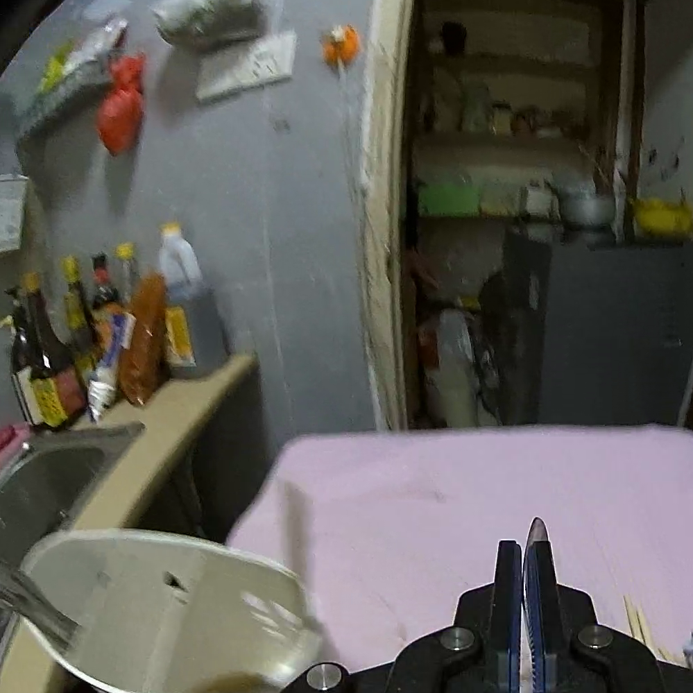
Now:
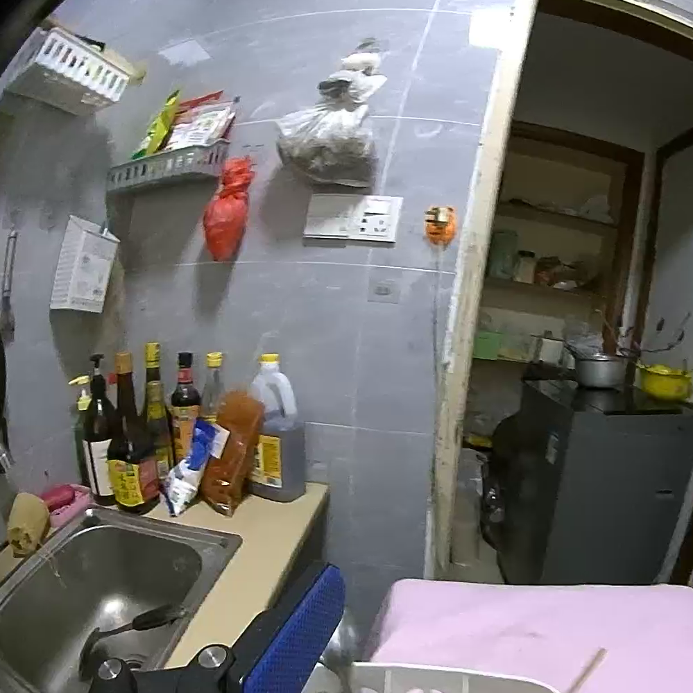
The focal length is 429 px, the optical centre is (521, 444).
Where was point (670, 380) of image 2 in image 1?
[667, 213]
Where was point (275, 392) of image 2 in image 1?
[178, 261]
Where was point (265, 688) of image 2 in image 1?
on the gripper
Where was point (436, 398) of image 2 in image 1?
[356, 228]
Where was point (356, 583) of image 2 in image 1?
hidden
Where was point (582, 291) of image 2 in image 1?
[569, 139]
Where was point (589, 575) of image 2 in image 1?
hidden
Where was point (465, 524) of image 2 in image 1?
[456, 392]
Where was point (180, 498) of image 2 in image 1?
[98, 402]
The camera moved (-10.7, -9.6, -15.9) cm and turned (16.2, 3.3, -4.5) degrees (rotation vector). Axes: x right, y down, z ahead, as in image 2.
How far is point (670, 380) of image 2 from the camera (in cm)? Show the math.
In image 1: (667, 213)
Lens distortion: too large to triangulate
Estimated depth ≈ 138.6 cm
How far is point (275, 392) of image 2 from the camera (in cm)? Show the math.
In image 1: (178, 261)
Lens distortion: too large to triangulate
Estimated depth ≈ 63.7 cm
